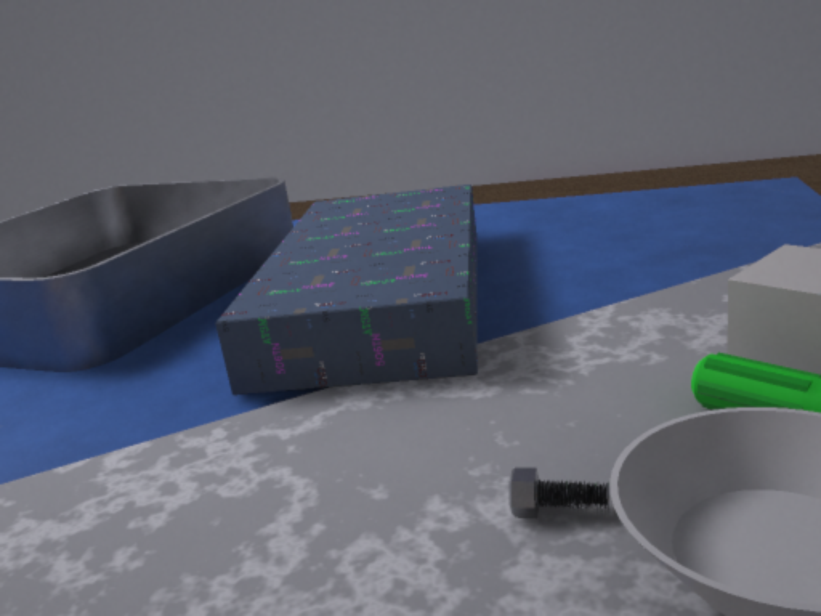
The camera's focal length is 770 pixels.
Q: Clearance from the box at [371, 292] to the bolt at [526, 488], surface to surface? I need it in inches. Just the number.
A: 4.2
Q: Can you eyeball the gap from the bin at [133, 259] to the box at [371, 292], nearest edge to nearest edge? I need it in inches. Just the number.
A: 1.2
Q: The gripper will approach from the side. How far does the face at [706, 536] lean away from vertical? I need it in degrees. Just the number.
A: 90
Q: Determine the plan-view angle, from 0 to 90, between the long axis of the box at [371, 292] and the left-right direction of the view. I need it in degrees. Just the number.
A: 86
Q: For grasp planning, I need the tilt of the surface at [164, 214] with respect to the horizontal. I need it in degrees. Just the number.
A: 90
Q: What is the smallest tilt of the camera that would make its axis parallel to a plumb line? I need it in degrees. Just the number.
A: 69
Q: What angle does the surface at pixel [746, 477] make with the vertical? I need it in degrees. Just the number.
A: 38
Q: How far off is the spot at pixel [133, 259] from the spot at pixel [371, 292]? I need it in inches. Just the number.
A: 7.2
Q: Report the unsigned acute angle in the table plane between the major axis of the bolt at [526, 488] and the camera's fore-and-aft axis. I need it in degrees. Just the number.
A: 73
